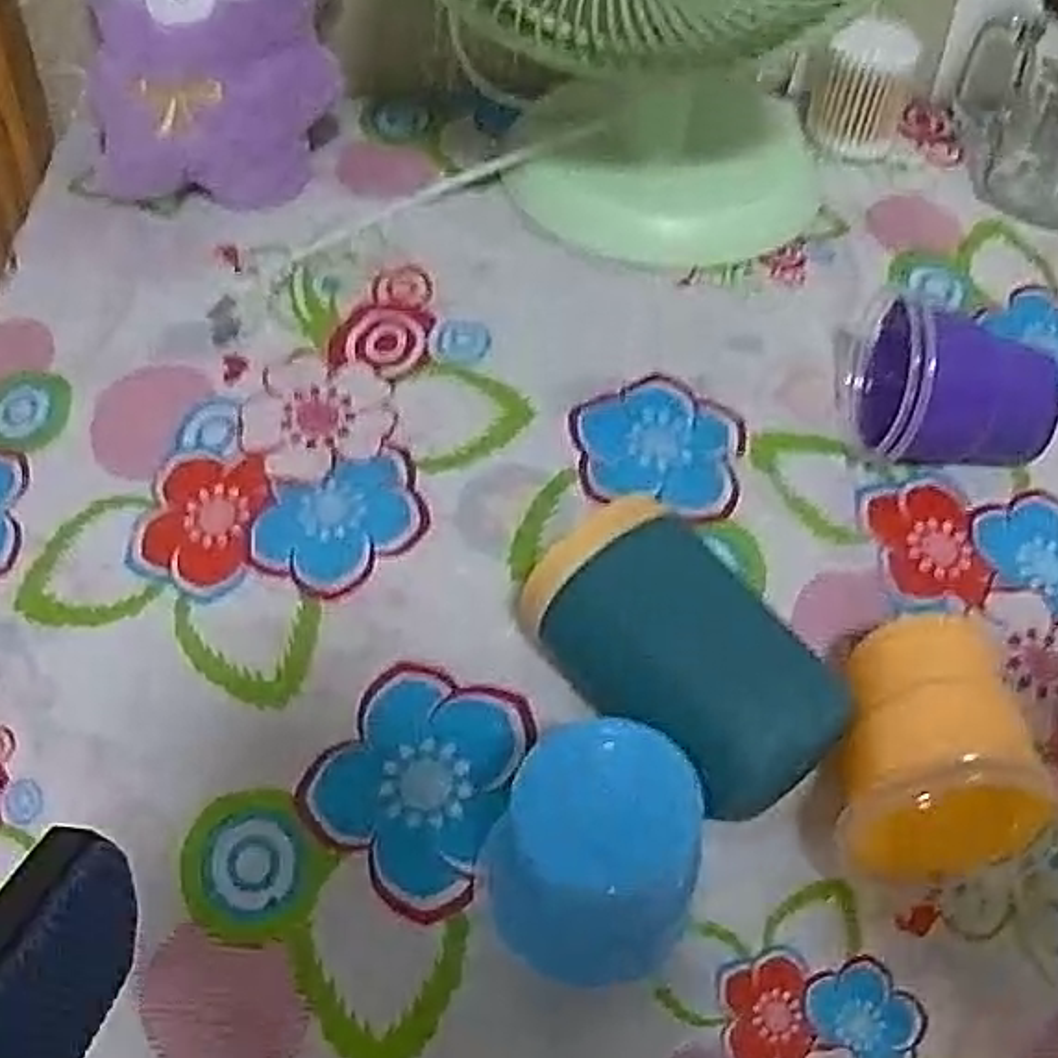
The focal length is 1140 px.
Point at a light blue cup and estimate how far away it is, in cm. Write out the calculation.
Position in the image: (594, 875)
Opposite edges: (504, 814), (694, 891)
Apparent size = √((694 − 504)² + (891 − 814)²) = 205 px
Real size ≈ 5.7 cm
Depth = focal length × real size ÷ apparent size = 1140 × 5.7 ÷ 205 = 31.7 cm
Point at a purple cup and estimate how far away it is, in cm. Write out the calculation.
Position in the image: (955, 381)
Opposite edges: (938, 469), (977, 319)
Apparent size = √((977 − 938)² + (469 − 319)²) = 155 px
Real size ≈ 6.6 cm
Depth = focal length × real size ÷ apparent size = 1140 × 6.6 ÷ 155 = 48.5 cm
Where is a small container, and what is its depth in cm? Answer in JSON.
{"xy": [862, 86], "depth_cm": 60.1}
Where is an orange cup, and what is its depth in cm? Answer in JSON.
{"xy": [942, 746], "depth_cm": 33.5}
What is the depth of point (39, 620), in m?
0.414
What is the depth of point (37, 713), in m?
0.390
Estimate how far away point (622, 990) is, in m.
0.347
